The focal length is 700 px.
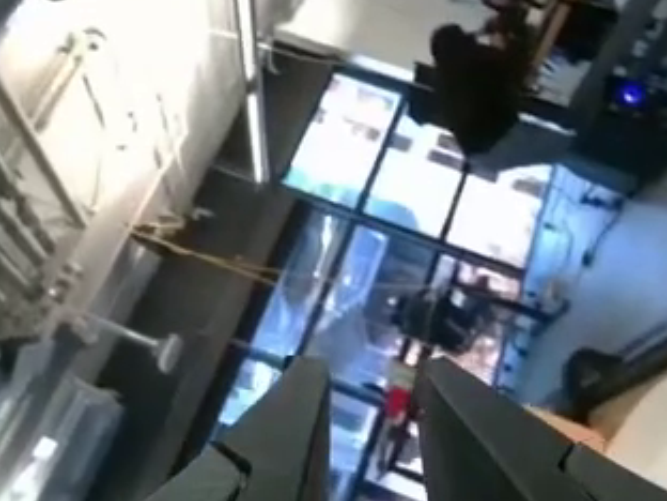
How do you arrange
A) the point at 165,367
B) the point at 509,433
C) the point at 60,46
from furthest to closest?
1. the point at 165,367
2. the point at 60,46
3. the point at 509,433

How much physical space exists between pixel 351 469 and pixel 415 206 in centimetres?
187.1

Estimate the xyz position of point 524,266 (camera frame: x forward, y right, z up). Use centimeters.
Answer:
(487.7, 133.0, -11.4)

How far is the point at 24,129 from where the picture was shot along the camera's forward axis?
336.9 centimetres

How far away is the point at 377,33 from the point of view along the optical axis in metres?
5.078

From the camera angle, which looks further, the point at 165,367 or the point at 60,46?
the point at 165,367

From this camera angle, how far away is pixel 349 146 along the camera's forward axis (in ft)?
16.864

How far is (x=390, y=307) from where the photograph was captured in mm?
4762

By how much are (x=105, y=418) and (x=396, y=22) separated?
131.34 inches

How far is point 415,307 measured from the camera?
4.774m

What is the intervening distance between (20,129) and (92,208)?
91.0cm

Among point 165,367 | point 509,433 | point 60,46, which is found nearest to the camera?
point 509,433

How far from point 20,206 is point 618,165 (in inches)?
134.22

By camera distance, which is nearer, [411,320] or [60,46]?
[60,46]

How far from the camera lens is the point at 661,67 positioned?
413.5 centimetres

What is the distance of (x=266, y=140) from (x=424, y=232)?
1.333 metres

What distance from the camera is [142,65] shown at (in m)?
4.037

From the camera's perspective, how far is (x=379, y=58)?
5087 millimetres

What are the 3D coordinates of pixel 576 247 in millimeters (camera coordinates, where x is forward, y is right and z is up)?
(5052, 1747, 20)

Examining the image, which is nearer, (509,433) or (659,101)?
(509,433)

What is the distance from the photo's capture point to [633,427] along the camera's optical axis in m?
0.601

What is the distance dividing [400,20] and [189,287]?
7.933 feet

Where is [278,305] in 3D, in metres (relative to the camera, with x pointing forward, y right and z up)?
(4.751, -0.375, -0.374)
